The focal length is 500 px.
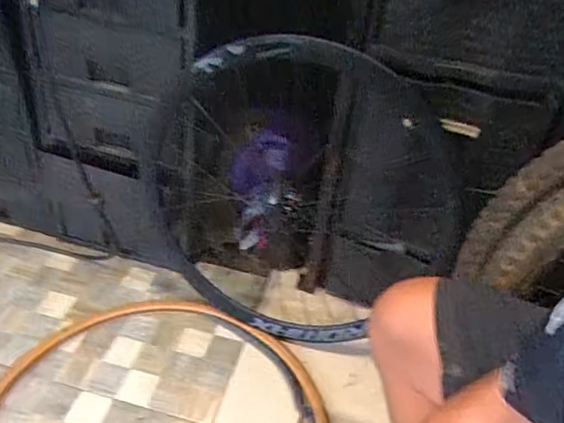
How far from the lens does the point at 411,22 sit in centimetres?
79.2

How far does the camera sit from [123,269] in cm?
123.6

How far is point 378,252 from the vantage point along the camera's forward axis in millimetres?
1071

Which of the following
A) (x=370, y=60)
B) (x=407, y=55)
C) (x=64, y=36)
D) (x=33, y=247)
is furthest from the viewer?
(x=33, y=247)

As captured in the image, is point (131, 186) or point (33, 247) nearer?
point (131, 186)

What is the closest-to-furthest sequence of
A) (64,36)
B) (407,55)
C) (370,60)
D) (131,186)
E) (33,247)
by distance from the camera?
1. (370,60)
2. (407,55)
3. (64,36)
4. (131,186)
5. (33,247)

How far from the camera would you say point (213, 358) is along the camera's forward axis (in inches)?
41.92

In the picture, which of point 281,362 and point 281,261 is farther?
point 281,261

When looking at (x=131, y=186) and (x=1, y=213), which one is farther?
(x=1, y=213)

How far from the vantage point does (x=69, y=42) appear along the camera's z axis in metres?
0.998

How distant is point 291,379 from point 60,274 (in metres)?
0.609

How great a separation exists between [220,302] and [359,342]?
31.8cm

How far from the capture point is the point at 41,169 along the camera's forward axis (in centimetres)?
117.4

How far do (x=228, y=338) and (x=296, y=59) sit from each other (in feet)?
1.982

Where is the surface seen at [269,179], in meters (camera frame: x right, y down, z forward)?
(-0.028, -0.073, 1.147)

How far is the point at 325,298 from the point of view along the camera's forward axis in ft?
3.948

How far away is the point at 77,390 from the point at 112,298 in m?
0.241

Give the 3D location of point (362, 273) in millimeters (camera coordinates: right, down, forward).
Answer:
(181, 140, 1126)

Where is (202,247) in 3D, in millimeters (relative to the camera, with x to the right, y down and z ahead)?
(-197, 89, 1250)

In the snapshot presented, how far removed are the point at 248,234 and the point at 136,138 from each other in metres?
0.362

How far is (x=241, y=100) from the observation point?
3.254ft

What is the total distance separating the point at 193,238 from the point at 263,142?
302mm

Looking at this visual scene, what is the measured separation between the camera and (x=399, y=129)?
0.852 metres
